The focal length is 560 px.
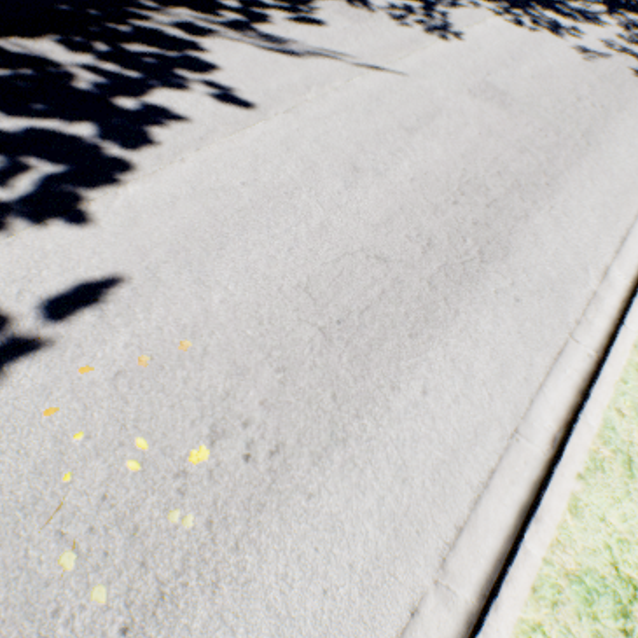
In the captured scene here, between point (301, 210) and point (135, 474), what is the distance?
9.47 feet

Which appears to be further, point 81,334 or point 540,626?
point 81,334

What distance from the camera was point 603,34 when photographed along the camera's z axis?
10.7 metres

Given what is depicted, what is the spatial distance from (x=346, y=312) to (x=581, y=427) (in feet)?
6.98

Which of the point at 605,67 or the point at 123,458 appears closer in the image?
the point at 123,458

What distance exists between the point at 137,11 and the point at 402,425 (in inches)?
253

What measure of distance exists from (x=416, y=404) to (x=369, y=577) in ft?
4.30

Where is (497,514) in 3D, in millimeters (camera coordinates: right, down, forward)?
(1279, 1364, 4113)

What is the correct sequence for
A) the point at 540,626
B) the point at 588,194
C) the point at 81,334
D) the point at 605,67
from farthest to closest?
the point at 605,67
the point at 588,194
the point at 81,334
the point at 540,626

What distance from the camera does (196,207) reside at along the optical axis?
17.2ft

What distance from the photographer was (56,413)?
386 cm

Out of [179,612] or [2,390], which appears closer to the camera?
[179,612]

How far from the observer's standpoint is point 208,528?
366 centimetres

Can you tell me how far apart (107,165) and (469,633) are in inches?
188

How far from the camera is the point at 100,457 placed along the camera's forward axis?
12.4 ft

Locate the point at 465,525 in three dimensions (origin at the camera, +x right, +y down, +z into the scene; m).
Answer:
(1.03, 1.40, 4.02)

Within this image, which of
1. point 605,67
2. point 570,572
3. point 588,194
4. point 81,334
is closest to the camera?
point 570,572

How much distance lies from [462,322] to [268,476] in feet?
7.46

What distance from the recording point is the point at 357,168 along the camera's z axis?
6.13 metres

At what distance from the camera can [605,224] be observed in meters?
6.57

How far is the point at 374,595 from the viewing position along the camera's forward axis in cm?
364

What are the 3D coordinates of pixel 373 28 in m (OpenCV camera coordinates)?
(0.87, -4.66, 8.41)

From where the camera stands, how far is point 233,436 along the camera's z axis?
159 inches
